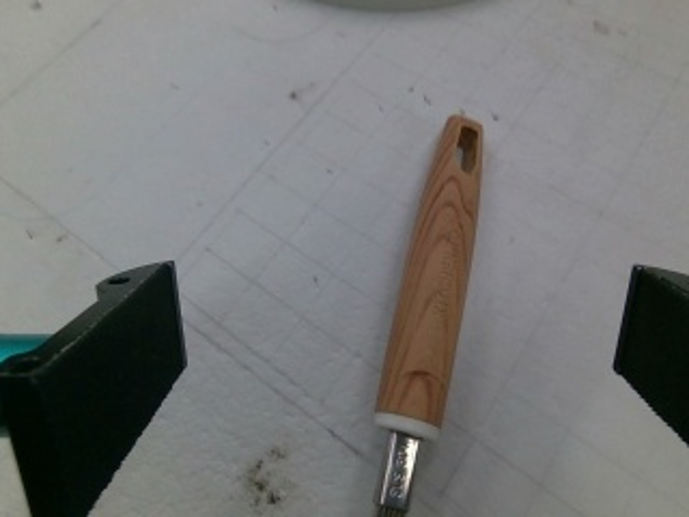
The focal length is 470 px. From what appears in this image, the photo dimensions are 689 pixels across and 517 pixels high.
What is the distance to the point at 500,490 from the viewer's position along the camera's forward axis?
0.143 meters

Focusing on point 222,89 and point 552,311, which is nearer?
point 552,311

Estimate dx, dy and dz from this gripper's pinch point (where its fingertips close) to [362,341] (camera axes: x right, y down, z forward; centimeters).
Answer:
(-0.5, 2.2, 5.1)

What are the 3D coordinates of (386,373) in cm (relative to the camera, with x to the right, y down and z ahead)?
(1.3, 3.5, 14.1)

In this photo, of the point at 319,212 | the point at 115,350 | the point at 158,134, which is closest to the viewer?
the point at 115,350

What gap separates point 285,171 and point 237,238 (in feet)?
0.114

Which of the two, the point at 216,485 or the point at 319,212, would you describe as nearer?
the point at 216,485

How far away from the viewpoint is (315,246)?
0.591 ft

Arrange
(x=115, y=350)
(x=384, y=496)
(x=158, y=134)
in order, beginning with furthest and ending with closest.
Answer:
(x=158, y=134)
(x=384, y=496)
(x=115, y=350)

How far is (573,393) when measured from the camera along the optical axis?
0.502 feet

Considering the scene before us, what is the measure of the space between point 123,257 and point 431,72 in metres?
0.154

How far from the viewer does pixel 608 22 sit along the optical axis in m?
0.216

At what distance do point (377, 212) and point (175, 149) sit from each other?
9.2 centimetres

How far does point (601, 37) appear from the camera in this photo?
213 mm

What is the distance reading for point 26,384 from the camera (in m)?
0.059

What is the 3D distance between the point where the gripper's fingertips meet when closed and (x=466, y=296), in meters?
0.054

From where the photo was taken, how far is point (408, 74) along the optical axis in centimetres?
21.1

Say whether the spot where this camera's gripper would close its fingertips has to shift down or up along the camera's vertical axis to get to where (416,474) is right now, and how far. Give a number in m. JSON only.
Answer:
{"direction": "down", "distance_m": 0.061}

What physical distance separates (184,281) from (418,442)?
103 millimetres

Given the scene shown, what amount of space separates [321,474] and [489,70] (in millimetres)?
181

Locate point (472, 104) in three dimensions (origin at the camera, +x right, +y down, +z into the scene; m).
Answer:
(0.056, -0.067, 0.202)

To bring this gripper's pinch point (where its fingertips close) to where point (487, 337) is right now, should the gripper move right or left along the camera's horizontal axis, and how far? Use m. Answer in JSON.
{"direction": "right", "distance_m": 0.038}

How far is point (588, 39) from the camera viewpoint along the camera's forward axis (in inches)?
8.38

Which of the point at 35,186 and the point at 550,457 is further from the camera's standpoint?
the point at 35,186

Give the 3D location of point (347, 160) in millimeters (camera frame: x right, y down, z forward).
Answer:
(1, -41, 195)

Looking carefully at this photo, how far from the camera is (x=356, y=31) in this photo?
224mm

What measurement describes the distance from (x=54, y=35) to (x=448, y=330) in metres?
0.239
